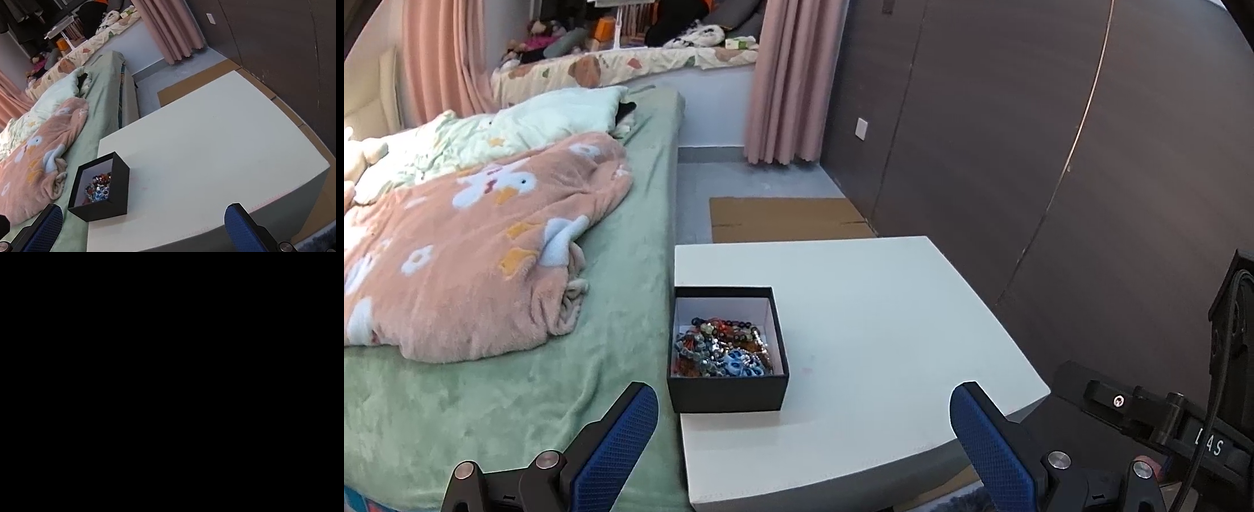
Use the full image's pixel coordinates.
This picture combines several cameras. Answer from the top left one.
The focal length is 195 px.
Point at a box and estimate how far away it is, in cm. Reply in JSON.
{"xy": [108, 201], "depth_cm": 31.9}
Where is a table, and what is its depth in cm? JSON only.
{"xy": [219, 154], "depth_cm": 32.6}
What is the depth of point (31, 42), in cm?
178.9
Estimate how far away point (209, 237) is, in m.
0.259
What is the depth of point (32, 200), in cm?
48.5
